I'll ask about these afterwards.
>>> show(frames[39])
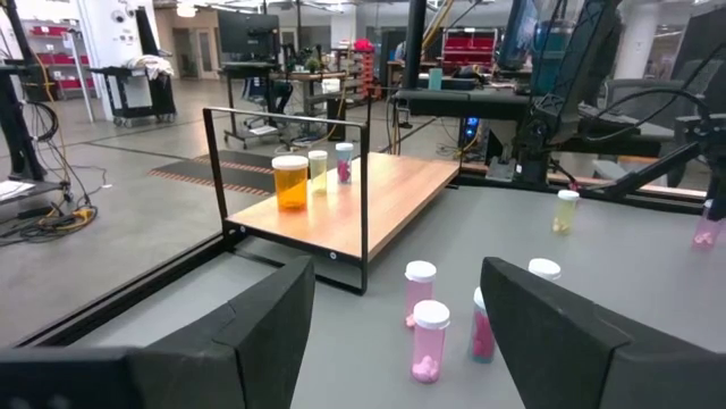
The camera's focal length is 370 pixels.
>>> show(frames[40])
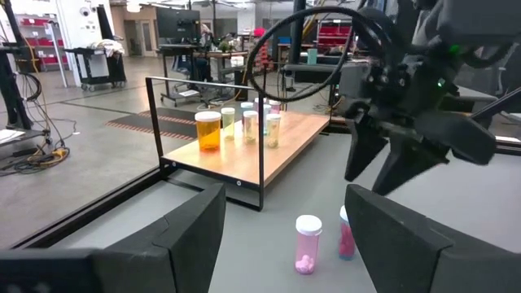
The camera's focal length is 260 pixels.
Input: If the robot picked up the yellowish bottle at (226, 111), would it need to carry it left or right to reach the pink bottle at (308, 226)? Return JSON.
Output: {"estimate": "right"}
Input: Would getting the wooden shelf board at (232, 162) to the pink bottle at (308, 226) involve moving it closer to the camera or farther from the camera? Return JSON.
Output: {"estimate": "closer"}
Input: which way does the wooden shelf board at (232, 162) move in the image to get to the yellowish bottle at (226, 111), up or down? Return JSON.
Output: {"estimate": "up"}
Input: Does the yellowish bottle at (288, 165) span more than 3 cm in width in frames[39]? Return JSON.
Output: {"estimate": true}
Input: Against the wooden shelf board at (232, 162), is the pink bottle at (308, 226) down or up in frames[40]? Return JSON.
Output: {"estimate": "down"}
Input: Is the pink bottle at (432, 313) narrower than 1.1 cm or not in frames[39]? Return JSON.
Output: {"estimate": false}
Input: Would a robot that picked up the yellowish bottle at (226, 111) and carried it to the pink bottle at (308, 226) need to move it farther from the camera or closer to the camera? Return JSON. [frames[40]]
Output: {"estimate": "closer"}
